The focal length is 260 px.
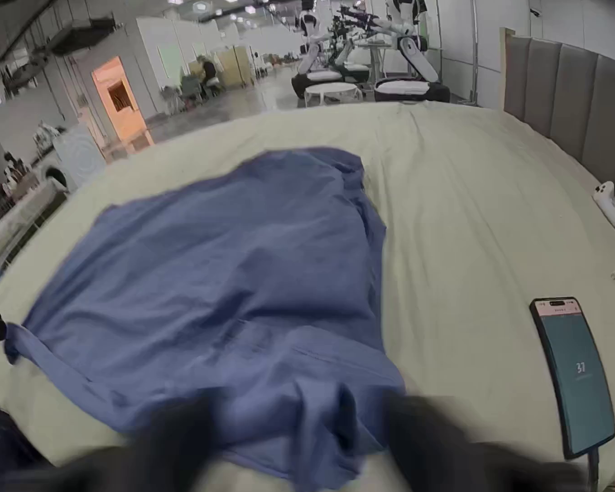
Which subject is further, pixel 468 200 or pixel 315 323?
pixel 468 200

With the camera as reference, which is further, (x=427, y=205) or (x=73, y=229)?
(x=73, y=229)

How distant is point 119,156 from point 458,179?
5420 millimetres

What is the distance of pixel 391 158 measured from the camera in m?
0.468

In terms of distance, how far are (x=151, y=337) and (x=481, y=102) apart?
3649 mm

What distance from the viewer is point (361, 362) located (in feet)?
0.596

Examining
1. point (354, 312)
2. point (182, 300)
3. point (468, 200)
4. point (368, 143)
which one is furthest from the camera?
point (368, 143)

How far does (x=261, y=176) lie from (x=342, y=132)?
1.002 ft

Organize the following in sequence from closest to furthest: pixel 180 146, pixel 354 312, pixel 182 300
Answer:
pixel 354 312
pixel 182 300
pixel 180 146

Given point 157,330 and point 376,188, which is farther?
point 376,188

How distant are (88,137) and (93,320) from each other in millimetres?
3091

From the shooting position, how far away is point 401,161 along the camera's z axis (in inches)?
17.82

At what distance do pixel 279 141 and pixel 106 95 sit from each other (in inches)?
335.80

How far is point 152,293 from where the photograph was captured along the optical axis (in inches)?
11.24

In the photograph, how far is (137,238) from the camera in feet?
1.252

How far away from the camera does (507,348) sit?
0.177 meters

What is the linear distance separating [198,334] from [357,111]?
2.741 feet

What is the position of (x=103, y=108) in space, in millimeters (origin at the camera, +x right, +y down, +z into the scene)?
(-5760, -4274, 5294)

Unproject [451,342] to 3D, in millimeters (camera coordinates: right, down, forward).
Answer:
(129, 81, 195)

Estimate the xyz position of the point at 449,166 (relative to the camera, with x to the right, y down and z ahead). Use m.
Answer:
(0.264, -0.154, 0.425)

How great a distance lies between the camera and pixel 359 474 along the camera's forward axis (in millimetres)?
132

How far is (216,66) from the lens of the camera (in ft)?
20.976

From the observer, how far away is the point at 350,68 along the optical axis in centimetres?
399.4
